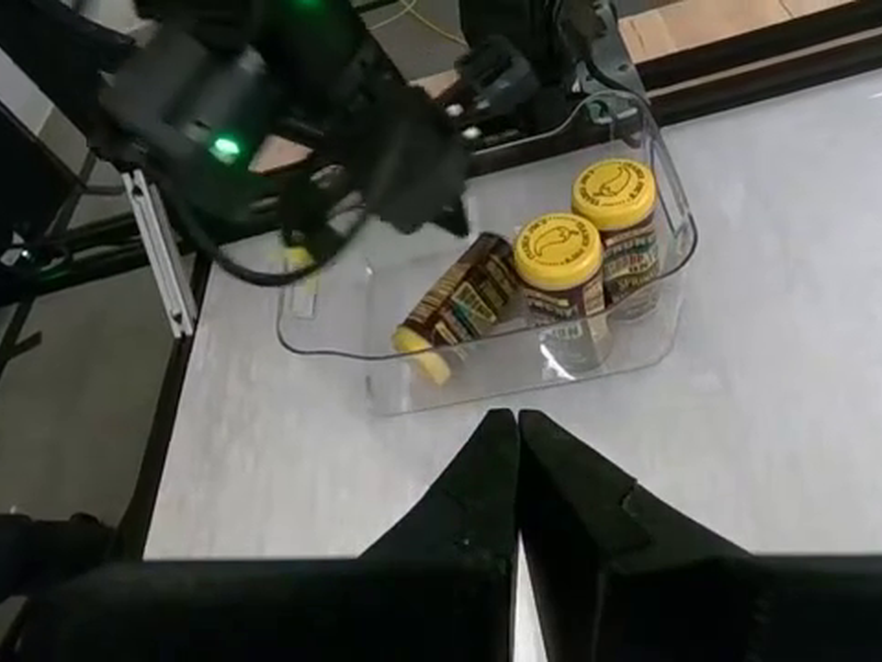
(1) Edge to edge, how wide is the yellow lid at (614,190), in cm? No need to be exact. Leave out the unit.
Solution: 5
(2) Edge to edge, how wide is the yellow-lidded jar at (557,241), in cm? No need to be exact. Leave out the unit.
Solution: 5
